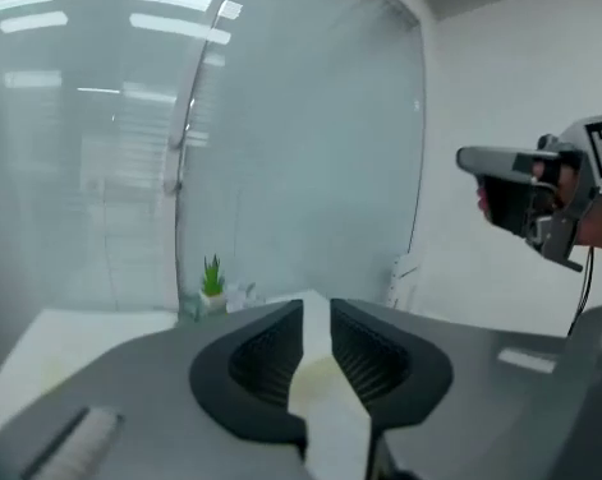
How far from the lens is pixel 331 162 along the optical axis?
625mm

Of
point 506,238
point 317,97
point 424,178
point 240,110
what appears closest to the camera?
point 240,110

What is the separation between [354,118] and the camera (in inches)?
24.45

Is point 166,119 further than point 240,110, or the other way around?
point 240,110

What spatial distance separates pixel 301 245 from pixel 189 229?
33.9cm

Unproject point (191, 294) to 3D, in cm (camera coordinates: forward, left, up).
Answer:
(50.9, 30.3, -15.4)

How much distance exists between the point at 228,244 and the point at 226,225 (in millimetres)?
54

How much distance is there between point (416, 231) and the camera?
1044 mm

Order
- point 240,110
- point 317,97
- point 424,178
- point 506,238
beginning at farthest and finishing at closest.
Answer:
1. point 424,178
2. point 506,238
3. point 317,97
4. point 240,110

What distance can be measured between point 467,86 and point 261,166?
1.327 metres

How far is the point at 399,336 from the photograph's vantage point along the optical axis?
0.217ft

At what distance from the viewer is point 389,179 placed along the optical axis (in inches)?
31.54

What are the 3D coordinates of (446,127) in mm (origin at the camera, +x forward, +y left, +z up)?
(828, -865, 662)

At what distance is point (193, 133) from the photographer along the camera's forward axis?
409 millimetres

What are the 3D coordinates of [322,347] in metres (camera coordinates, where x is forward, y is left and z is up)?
(0.433, -0.045, -0.256)

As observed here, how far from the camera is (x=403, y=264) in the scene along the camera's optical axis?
939 mm

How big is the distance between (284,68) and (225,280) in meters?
0.661

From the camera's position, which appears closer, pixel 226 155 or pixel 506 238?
pixel 226 155

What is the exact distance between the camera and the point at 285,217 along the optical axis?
596 millimetres

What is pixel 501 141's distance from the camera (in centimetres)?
61.1

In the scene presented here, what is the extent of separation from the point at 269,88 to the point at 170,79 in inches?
10.47

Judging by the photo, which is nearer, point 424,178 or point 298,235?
point 298,235

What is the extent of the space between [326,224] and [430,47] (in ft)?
4.838
